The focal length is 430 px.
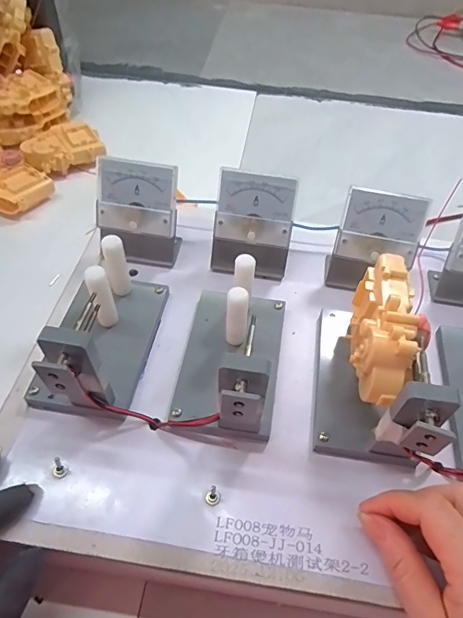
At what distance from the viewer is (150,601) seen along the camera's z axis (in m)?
0.285

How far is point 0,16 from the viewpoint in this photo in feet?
1.903

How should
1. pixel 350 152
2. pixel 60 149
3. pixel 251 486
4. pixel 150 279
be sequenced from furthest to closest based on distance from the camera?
pixel 350 152 > pixel 60 149 > pixel 150 279 > pixel 251 486

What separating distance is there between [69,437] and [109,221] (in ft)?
0.582

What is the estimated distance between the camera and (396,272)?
27.8cm

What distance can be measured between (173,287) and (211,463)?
6.13 inches

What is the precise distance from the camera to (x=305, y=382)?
31.6 cm

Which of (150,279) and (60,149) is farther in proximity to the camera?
(60,149)

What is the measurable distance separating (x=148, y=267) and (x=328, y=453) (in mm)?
214

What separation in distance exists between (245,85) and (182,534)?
72.2 cm

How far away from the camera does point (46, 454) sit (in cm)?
27.6

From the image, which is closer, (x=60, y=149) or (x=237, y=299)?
(x=237, y=299)

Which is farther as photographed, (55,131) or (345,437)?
(55,131)

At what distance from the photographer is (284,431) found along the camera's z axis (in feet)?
0.952

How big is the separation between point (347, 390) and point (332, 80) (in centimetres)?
69.0

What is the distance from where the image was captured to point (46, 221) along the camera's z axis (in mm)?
549

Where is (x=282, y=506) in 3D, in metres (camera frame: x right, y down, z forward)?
(0.032, 0.122, 0.259)

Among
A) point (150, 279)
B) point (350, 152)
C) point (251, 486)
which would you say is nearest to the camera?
point (251, 486)

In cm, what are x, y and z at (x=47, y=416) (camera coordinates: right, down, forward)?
(-12.4, 7.3, 29.0)

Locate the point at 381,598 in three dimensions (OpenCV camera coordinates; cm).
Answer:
(8.4, 16.2, 22.8)

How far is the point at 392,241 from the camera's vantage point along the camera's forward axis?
353 mm

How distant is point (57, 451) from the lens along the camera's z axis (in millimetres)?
276

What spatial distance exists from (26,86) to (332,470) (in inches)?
23.11
